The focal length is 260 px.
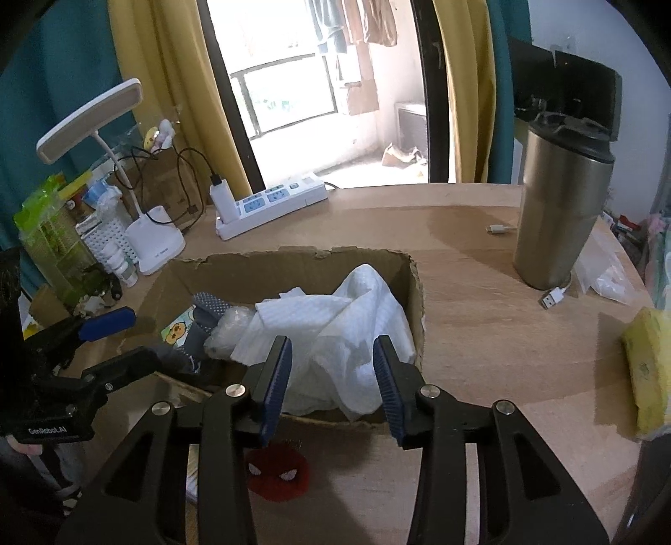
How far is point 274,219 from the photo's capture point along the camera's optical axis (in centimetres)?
40.4

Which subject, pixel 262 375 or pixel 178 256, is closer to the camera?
pixel 262 375

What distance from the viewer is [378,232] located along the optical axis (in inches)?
12.83

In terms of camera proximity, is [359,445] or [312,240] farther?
[312,240]

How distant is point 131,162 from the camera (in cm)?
31.8

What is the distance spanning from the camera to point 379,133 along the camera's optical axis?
2236 millimetres

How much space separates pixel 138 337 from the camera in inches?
8.13

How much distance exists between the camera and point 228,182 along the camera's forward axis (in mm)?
550

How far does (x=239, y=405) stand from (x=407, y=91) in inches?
102.51

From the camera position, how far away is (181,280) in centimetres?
27.0

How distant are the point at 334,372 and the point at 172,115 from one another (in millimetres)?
547

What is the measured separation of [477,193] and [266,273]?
0.34m

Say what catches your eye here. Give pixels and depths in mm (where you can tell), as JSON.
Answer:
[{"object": "steel tumbler", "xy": [562, 201]}, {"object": "power strip", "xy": [269, 206], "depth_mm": 386}, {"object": "USB plug", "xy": [554, 298]}, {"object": "white cloth", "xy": [336, 331], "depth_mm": 138}, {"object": "yellow sponge", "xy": [646, 369]}, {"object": "open cardboard box", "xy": [294, 260], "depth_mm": 218}]

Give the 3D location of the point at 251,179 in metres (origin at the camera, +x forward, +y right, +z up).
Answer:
(0.726, -0.244, 0.289)

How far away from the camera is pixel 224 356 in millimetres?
176

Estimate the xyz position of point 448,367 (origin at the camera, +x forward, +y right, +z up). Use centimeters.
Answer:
(18.5, 9.5, -7.6)

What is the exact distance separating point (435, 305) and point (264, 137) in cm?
223.4

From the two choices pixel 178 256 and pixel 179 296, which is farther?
pixel 178 256
